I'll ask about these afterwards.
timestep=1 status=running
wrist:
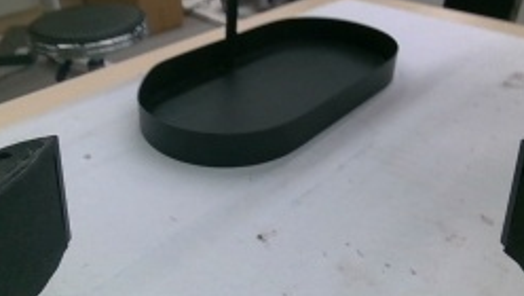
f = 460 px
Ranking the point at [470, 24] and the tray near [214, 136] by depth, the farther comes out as the point at [470, 24].
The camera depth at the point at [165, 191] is 316 millimetres.
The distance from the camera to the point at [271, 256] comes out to 271 millimetres.
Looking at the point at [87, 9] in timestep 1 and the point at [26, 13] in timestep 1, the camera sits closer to the point at [87, 9] in timestep 1.
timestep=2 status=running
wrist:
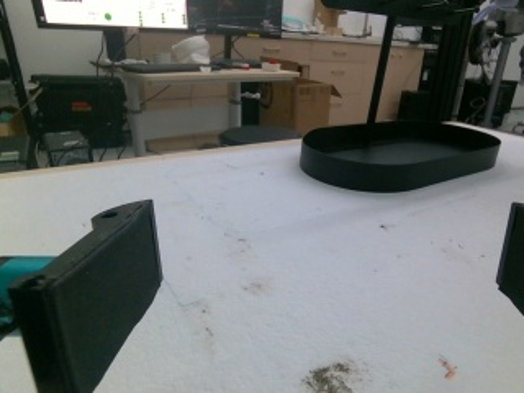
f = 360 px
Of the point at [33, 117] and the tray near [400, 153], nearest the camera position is the tray near [400, 153].
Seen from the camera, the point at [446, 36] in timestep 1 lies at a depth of 579 millimetres.
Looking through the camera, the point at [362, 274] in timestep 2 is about 223 millimetres away.
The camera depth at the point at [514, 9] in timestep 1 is 1936 millimetres.
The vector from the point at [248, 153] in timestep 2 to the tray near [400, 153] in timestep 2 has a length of 211 millimetres.
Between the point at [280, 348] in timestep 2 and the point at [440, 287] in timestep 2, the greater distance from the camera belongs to the point at [440, 287] in timestep 2.
